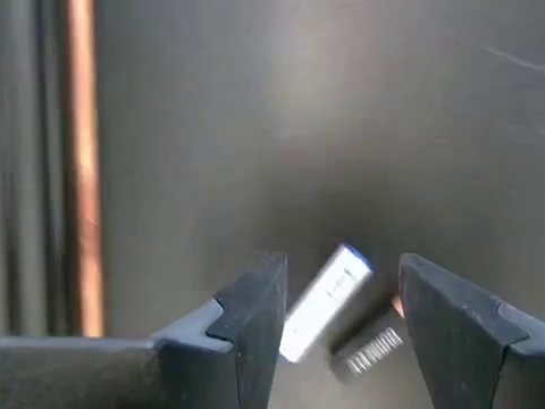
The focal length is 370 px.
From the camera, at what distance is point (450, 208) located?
12.6 centimetres

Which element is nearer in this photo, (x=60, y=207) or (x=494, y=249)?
(x=494, y=249)

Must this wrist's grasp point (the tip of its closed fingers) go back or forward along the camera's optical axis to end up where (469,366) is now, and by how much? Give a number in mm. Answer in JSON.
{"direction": "back", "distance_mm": 44}

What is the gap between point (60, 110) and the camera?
147 mm

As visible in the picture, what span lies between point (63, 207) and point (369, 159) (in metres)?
0.12

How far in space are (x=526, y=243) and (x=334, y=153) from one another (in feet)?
0.25

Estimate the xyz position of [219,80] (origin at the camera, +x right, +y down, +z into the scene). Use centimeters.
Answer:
(-1.9, -4.6, 13.9)

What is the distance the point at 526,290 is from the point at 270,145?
4.18 inches

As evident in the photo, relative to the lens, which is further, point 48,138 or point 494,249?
point 48,138

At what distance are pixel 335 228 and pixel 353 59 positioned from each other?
0.203 feet

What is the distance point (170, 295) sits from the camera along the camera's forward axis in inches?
5.64

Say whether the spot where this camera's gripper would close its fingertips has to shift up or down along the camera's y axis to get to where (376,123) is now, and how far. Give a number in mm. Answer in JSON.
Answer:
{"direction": "up", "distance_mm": 49}

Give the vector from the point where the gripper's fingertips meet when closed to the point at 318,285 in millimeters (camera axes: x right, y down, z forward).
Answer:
(-5, 10, 25)

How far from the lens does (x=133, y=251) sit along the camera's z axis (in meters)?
0.14

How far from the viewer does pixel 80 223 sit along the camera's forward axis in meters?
0.15

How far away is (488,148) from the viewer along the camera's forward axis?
12.3 centimetres

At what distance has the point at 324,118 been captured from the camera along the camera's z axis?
5.23 inches

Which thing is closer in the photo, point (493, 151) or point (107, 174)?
point (493, 151)

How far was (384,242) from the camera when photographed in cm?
13.1

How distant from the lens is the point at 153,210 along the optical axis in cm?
14.4

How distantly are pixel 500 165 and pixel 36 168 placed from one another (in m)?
0.17

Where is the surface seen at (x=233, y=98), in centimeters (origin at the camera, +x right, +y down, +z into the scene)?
(-1.4, -3.9, 13.8)

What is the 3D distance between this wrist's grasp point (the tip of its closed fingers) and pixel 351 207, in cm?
3.2

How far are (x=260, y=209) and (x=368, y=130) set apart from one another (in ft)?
0.16

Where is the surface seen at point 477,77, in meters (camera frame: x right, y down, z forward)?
(0.073, -0.045, 0.124)
